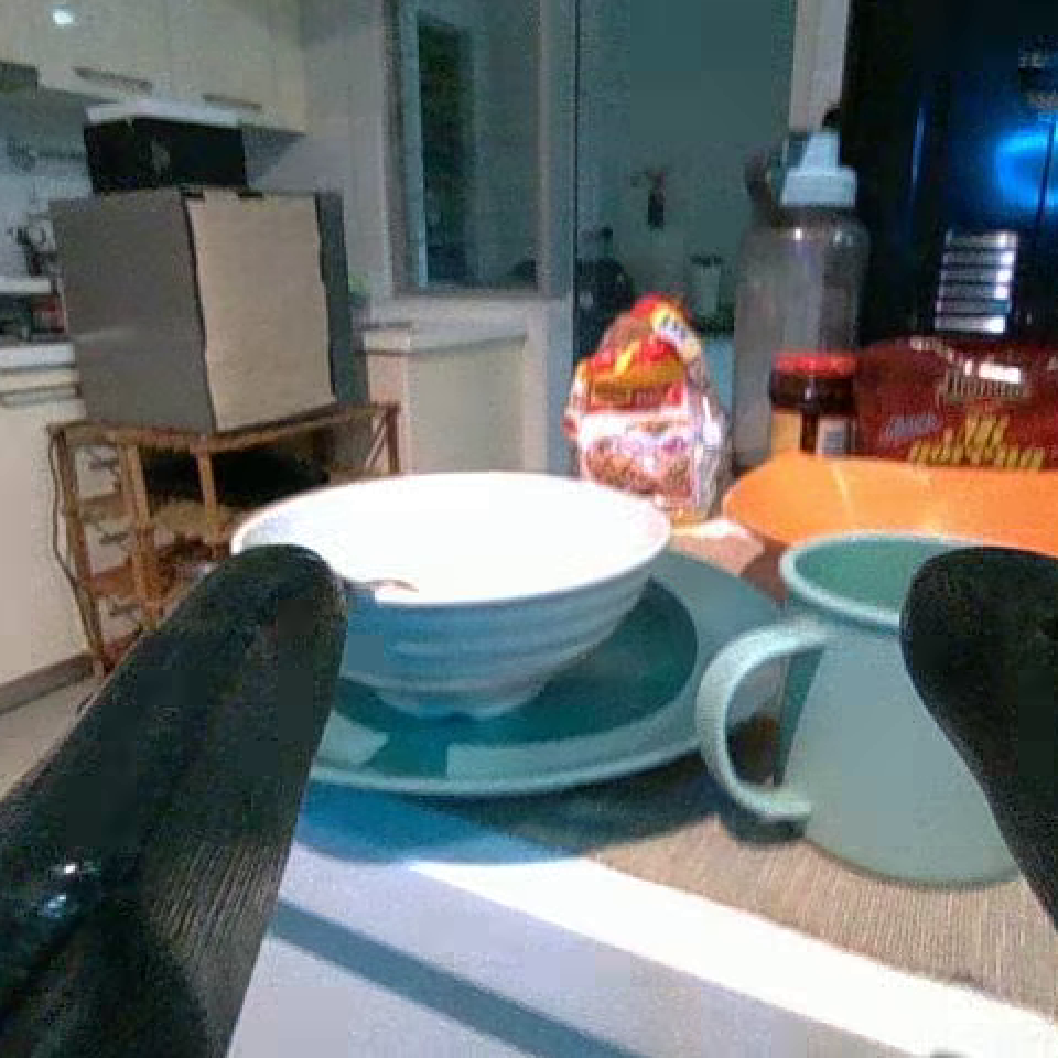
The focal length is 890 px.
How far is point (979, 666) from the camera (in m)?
0.086
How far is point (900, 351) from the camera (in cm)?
51.0
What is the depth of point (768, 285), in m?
0.634
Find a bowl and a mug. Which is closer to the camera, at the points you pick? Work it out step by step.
Bowl: pixel (796, 497), depth ~ 47.7 cm
Mug: pixel (880, 792), depth ~ 23.9 cm
Depths: 23.9 < 47.7
Closer to the camera: mug
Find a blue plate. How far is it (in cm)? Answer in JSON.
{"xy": [611, 717], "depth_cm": 31.7}
